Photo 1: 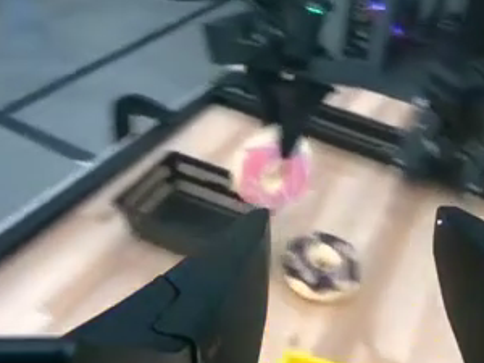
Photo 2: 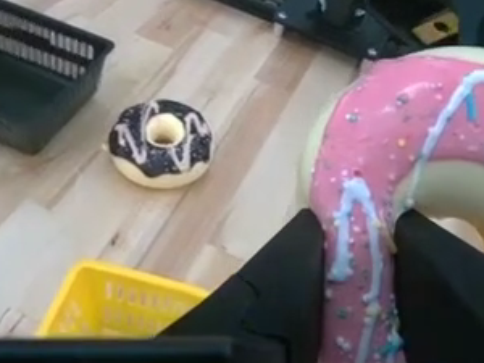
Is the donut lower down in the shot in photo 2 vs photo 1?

no

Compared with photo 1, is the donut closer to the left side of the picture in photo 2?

yes

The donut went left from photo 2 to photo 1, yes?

no

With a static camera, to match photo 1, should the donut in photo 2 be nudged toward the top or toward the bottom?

toward the bottom

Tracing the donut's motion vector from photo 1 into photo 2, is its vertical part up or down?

up

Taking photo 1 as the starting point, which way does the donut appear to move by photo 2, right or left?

left

